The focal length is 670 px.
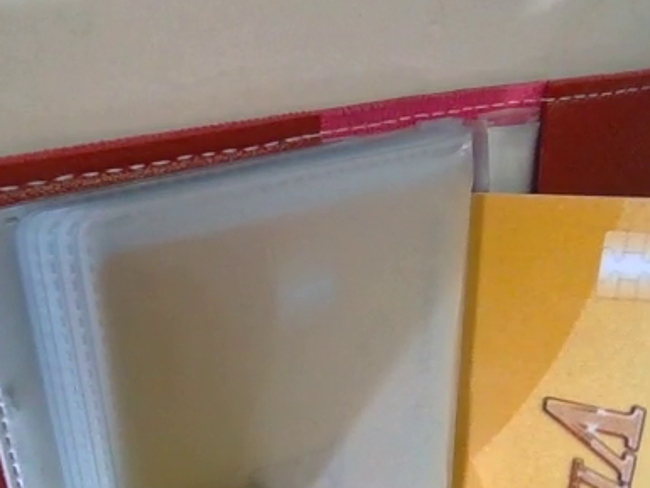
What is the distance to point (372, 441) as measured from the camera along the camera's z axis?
98 mm

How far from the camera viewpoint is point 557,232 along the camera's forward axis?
100mm

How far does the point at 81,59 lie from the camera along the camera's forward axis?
7.2cm

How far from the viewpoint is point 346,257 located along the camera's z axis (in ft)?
0.282

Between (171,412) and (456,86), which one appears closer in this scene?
(171,412)

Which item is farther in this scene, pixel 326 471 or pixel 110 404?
pixel 326 471

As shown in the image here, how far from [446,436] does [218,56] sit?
0.224ft

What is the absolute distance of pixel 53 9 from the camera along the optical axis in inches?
2.70

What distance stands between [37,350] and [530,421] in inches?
3.06

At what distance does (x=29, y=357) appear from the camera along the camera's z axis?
7.2cm

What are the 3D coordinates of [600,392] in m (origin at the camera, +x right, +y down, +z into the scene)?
(0.042, 0.023, 0.106)

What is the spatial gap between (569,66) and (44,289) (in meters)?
0.092

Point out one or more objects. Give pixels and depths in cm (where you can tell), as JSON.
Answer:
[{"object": "clear sleeves", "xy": [270, 316]}, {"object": "gold credit card", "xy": [593, 385], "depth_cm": 10.6}]

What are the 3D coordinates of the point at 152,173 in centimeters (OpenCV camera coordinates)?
(-2.0, -0.8, 7.8)

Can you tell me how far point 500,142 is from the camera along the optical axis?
0.108m

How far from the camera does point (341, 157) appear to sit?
83mm
